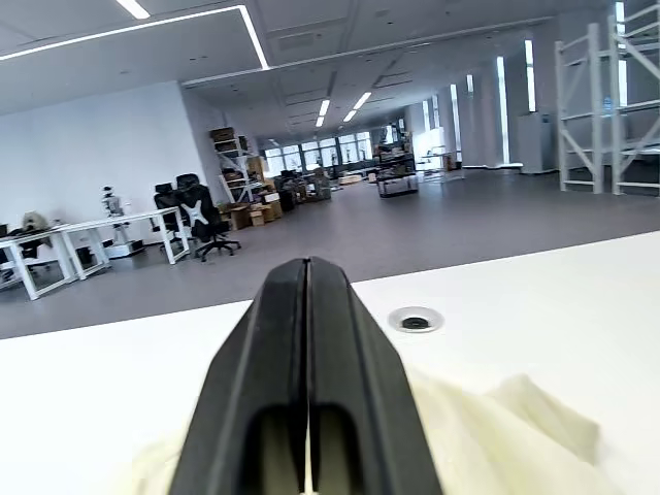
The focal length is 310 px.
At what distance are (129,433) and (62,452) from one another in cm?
5.5

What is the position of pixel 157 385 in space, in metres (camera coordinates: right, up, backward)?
(-0.199, -0.141, -0.358)

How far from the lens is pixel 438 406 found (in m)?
0.25

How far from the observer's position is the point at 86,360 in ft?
1.47

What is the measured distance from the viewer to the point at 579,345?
0.30 m

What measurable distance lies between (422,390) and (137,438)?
25.4 centimetres

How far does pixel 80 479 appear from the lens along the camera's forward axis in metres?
0.24

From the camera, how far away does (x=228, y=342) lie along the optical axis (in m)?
0.07

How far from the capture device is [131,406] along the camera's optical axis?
0.33 meters

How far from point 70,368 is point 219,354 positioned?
20.12 inches

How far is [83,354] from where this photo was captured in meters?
0.47

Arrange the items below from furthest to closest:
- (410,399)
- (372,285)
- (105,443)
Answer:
(372,285) > (105,443) > (410,399)

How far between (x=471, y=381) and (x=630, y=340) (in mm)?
168

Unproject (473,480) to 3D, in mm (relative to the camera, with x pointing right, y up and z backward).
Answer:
(86, -132, -190)

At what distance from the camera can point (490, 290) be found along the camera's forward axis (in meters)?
0.45

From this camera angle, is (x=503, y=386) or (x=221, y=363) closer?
(x=221, y=363)

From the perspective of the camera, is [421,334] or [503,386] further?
[421,334]

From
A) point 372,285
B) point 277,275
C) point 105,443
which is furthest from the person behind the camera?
point 372,285

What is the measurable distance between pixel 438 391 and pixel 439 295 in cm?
21.7

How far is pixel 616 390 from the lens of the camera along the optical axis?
0.24 metres

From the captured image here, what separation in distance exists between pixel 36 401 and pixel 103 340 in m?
0.16

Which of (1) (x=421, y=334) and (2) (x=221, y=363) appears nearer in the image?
(2) (x=221, y=363)

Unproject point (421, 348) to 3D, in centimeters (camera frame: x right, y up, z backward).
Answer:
(9.9, -9.5, -34.5)
